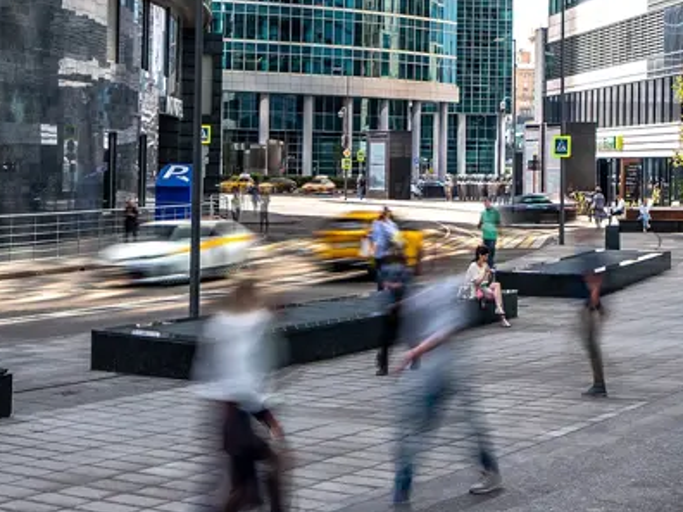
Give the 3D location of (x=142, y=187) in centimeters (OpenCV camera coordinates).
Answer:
(-691, -248, 5295)

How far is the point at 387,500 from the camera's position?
9415mm

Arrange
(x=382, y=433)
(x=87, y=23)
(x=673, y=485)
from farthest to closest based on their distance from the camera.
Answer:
(x=87, y=23), (x=382, y=433), (x=673, y=485)

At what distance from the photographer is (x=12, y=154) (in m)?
40.7

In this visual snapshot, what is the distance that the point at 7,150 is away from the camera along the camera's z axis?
4043 cm

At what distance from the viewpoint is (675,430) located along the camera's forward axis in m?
11.2

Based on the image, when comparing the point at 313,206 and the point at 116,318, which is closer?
the point at 116,318

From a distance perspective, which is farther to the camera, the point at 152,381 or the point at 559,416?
the point at 152,381

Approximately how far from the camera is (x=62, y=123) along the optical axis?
42.8 m

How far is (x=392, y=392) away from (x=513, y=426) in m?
2.73

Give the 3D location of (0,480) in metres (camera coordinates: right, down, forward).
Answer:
(-2.37, 1.59, 10.85)

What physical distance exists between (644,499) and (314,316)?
9712 millimetres

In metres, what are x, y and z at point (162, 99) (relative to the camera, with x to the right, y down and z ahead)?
(-6.90, -6.24, 58.68)

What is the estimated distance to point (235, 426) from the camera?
7552 mm

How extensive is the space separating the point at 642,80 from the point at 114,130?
124 feet

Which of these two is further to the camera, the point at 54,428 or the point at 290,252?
the point at 290,252

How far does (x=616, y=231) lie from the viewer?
3310 centimetres

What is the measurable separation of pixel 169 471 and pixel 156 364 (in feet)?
17.2

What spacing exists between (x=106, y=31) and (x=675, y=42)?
34923 mm

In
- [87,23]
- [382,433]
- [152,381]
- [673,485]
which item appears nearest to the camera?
[673,485]

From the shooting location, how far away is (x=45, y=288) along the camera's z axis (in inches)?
1169

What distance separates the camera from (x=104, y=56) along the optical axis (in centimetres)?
4540

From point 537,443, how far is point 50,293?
18637 millimetres
